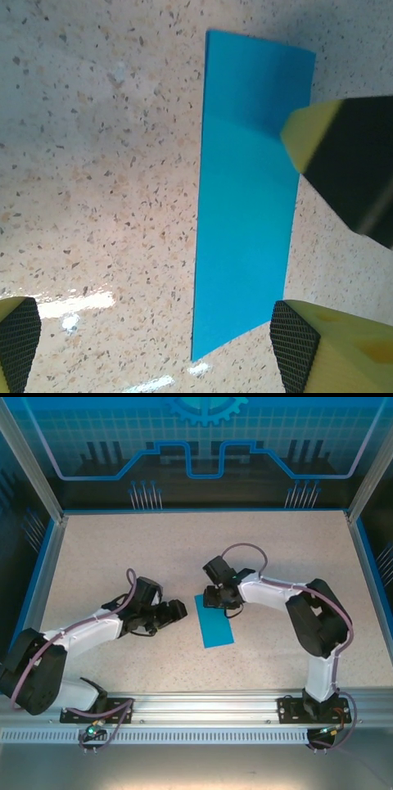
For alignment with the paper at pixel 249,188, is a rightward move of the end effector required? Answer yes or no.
Yes.
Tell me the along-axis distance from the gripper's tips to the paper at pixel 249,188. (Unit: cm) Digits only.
11.5
